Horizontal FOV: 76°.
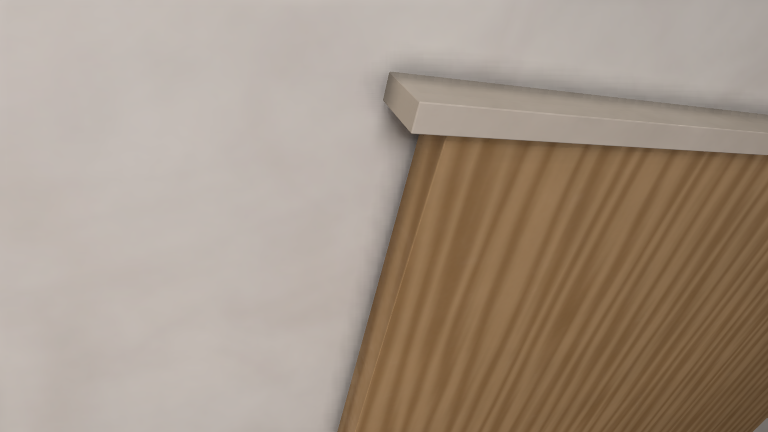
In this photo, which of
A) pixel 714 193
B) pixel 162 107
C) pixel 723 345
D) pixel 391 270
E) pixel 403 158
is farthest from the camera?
pixel 723 345

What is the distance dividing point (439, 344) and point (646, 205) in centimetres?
43.0

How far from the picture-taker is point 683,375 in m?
1.34

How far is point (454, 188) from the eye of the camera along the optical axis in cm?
66.6

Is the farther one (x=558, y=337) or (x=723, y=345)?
(x=723, y=345)

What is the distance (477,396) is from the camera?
1.02 m

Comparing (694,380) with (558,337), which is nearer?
(558,337)

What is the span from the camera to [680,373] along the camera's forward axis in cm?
132.5

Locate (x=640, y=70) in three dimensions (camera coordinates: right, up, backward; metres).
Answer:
(0.402, 0.228, -0.764)

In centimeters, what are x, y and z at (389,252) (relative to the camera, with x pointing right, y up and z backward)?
(0.9, -5.8, -77.8)

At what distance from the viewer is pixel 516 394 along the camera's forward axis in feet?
3.52

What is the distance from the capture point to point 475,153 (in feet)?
2.11

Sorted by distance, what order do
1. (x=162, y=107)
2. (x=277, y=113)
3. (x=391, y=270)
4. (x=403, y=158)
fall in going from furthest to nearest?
(x=391, y=270) → (x=403, y=158) → (x=277, y=113) → (x=162, y=107)

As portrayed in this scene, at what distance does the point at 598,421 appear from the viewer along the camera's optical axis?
1.32 m

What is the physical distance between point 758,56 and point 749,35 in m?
0.06

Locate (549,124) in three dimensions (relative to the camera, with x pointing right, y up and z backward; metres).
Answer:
(0.214, 0.118, -0.631)

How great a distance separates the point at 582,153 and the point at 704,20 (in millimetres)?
294

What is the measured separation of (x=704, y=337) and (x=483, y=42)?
1055 mm

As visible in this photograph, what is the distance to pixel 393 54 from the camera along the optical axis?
61.2cm

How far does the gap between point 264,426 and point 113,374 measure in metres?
0.33

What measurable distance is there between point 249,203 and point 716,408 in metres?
1.72

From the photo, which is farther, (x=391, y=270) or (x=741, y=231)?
(x=741, y=231)

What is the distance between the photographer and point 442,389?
3.141 feet
